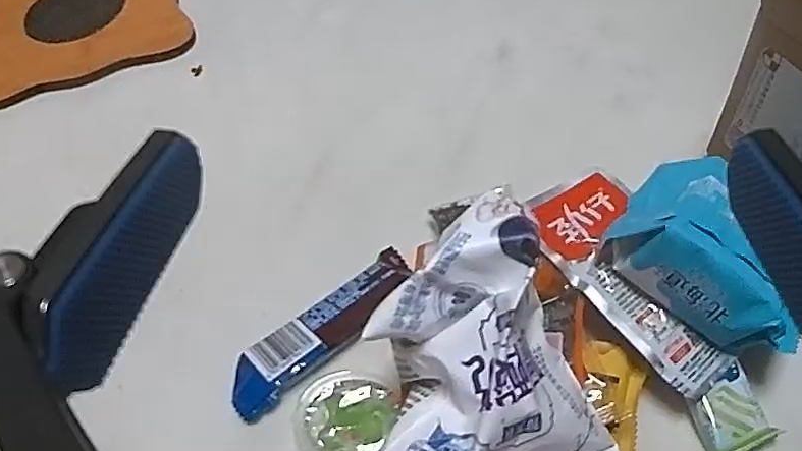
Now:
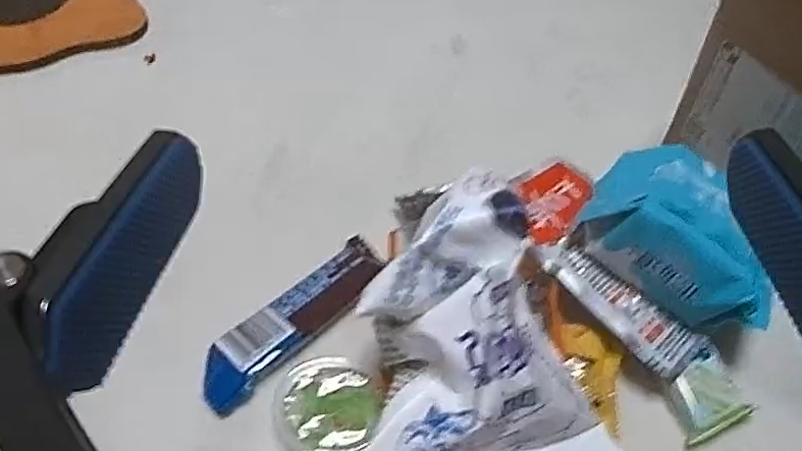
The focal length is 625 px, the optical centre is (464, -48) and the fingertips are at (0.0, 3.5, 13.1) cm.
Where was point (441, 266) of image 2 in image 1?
[449, 292]
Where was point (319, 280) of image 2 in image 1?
[349, 293]
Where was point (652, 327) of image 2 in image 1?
[679, 347]
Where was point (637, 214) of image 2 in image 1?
[664, 233]
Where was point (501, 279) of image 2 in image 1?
[507, 307]
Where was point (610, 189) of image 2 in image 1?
[642, 205]
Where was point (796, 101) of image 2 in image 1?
out of view
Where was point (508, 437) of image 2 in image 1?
out of view
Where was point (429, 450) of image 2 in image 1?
out of view
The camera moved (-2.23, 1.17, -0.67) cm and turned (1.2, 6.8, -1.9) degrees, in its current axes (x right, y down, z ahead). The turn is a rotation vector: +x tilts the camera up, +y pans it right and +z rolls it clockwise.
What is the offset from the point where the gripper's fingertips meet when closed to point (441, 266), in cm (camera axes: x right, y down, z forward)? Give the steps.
Same point in image 1: (449, 292)
Lens distortion: significant, but it mostly cancels in the depth
Corrected for the turn = (449, 292) rotated by (-1.2, -6.8, 1.9) degrees = (362, 311)
Parallax in x = 362 - 441 = -79 px
Pixels from centre = 362 - 464 = -102 px
Depth = (focal length * move right - pixels from centre * move ahead) / parallax = (625 * (-2.23) - (-102) * (-0.67)) / (-79) = (-1393.75 - 68.34) / (-79) = -1462.09 / (-79) = 18.5 cm
Right of the camera: about -0.7 cm
Down from the camera: about 10.2 cm
From the fingertips = (right, down, depth) - fingertips = (-0.7, 10.2, 18.5) - (0.0, 3.5, 13.1) = (-0.7, 6.7, 5.4) cm
Between the fingers? no
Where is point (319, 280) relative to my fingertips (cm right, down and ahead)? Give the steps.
Same point in image 1: (349, 293)
Lens distortion: significant, but it mostly cancels in the depth
Corrected for the turn = (349, 293) rotated by (-1.2, -6.8, 1.9) degrees = (256, 316)
Parallax in x = 256 - 319 = -63 px
Pixels from centre = 256 - 464 = -208 px
Depth = (focal length * move right - pixels from centre * move ahead) / parallax = (625 * (-2.23) - (-208) * (-0.67)) / (-63) = (-1393.75 - 139.36) / (-63) = -1533.11 / (-63) = 24.3 cm
Right of the camera: about -6.4 cm
Down from the camera: about 14.5 cm
From the fingertips = (right, down, depth) - fingertips = (-6.4, 14.5, 24.3) - (0.0, 3.5, 13.1) = (-6.4, 11.0, 11.2) cm
Between the fingers? no
